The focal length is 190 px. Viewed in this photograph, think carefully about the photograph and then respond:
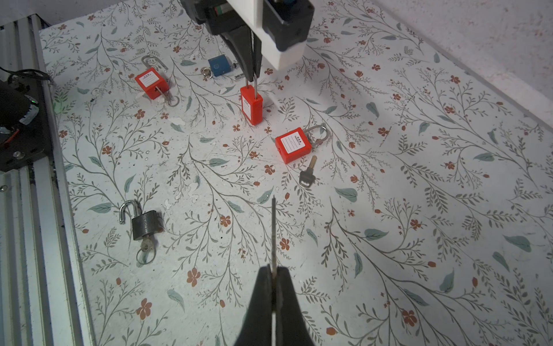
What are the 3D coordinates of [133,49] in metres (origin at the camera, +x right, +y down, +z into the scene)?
(-0.303, -0.238, 0.416)

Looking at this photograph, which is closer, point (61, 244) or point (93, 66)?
point (61, 244)

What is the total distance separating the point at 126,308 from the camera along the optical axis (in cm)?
23.5

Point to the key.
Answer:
(273, 231)

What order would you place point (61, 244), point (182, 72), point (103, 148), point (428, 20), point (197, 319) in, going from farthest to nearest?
point (428, 20) > point (182, 72) > point (103, 148) > point (61, 244) > point (197, 319)

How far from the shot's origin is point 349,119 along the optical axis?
337mm

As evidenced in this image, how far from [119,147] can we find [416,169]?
0.480 metres

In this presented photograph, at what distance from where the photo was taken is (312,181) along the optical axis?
0.293 meters

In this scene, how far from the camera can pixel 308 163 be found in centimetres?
30.6

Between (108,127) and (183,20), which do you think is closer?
(108,127)

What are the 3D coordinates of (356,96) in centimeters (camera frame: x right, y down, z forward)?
(15.1, -12.2, 35.6)

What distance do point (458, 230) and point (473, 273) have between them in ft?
0.162

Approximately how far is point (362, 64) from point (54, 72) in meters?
0.624

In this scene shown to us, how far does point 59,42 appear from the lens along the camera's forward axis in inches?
16.88

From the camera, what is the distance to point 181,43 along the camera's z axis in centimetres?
42.1

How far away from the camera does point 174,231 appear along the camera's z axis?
27.0cm

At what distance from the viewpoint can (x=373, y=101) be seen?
1.155ft

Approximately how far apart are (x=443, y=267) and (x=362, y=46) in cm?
39.4
